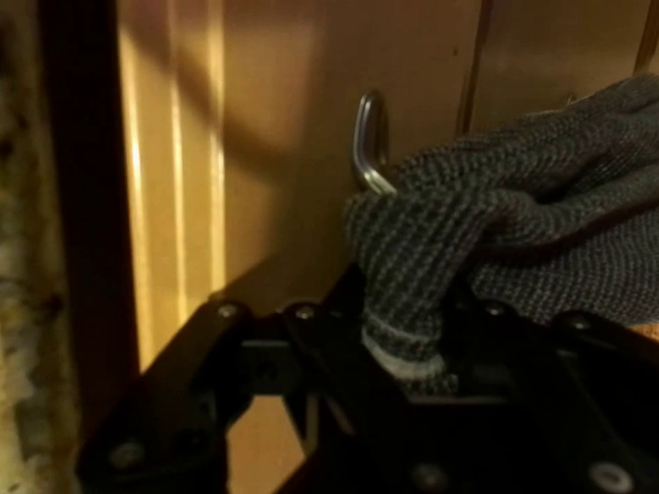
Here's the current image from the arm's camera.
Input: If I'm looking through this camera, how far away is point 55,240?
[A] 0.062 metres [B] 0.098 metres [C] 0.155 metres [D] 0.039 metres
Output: B
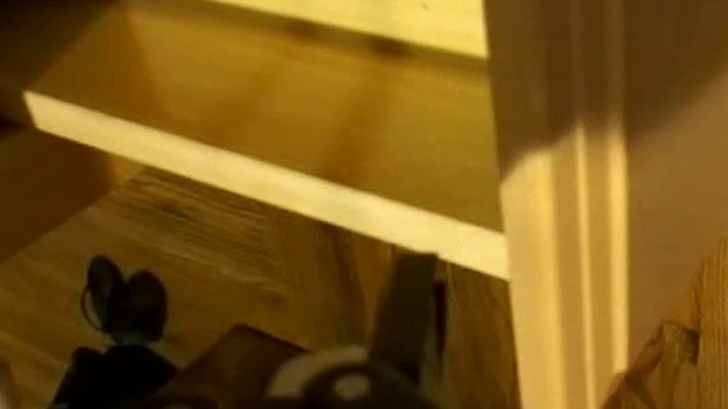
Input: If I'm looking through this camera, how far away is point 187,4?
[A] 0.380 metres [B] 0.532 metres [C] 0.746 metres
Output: A
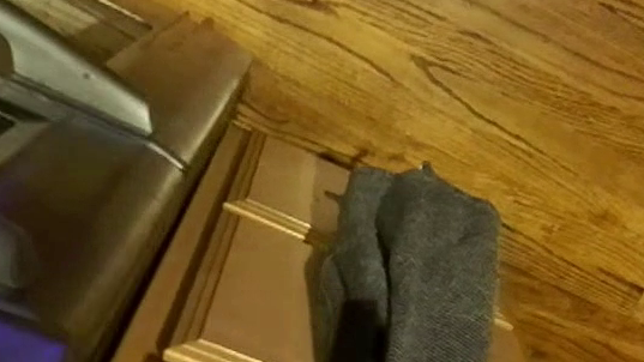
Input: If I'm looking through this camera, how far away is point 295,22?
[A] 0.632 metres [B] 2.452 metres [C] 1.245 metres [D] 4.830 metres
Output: C
